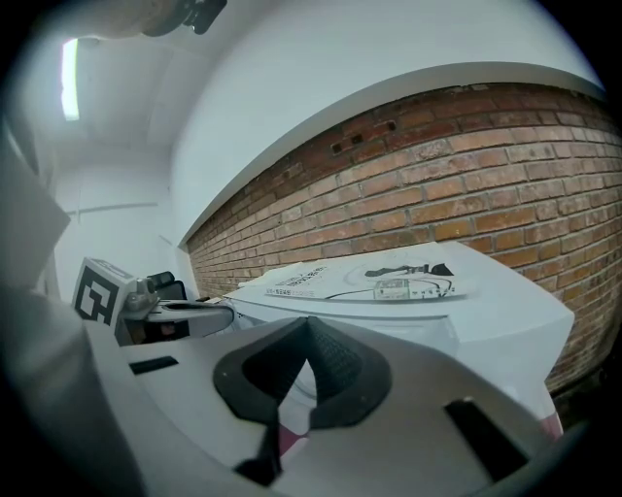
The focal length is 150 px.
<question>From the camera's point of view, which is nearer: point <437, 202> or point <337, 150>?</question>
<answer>point <437, 202></answer>
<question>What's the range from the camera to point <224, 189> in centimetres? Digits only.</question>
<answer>67.1</answer>
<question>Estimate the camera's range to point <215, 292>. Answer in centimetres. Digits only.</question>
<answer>133.4</answer>
